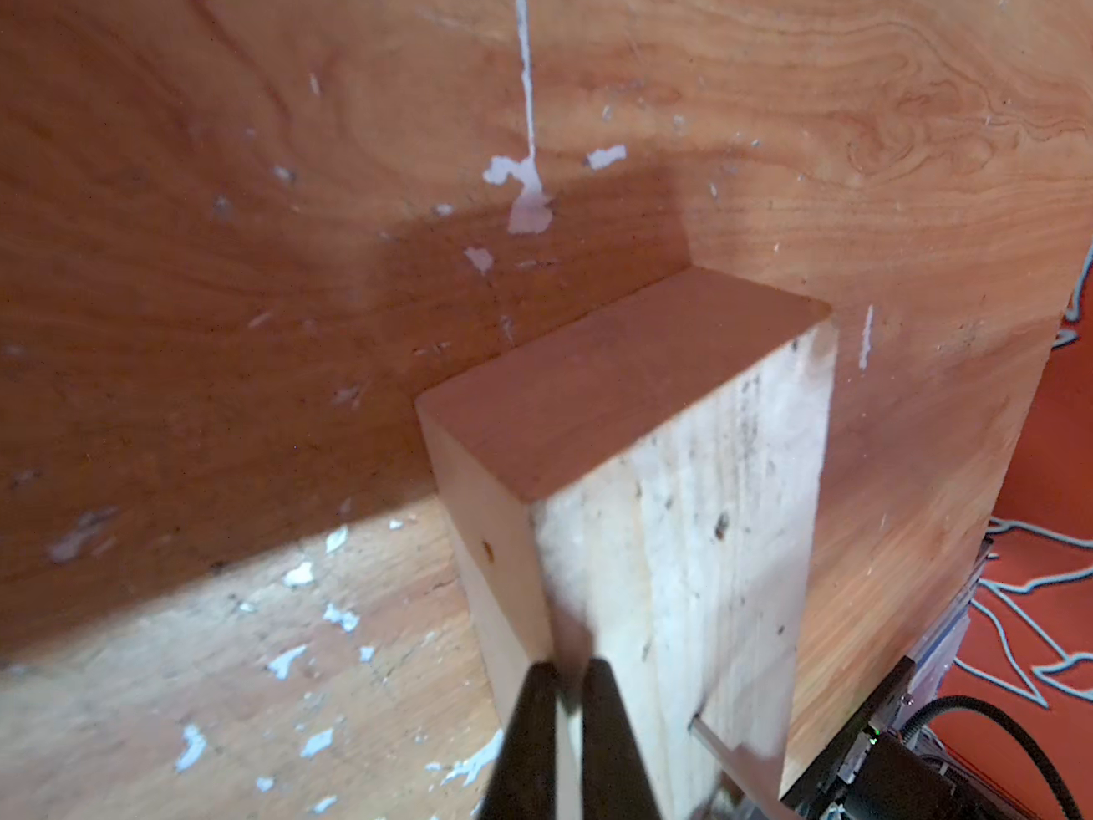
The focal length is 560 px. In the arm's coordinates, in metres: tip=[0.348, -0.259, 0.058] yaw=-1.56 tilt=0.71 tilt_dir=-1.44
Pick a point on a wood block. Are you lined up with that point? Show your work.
Wood block: pixel (624, 449)
Spot straight below the gripper: (496, 610)
Offset right in the image ~ 0.009 m
Offset up in the image ~ 0.041 m
Image right, in the arm's axes = (cos(yaw), sin(yaw)) = (cos(-1.56), sin(-1.56)) = (0.011, -1.000)
Image up, in the arm's axes = (-sin(yaw), cos(yaw)) = (1.000, 0.011)
Move = offset right * image right + offset up * image up = 0.009 * (0.011, -1.000) + 0.041 * (1.000, 0.011) = (0.041, -0.009) m
New position = tip + move = (0.348, -0.259) + (0.041, -0.009) = (0.389, -0.268) m
Distance to move = sqrt(0.041**2 + (-0.009)**2) = 0.042 m
Lined up (within 0.02 m)? 0.042 >= 0.02, so no
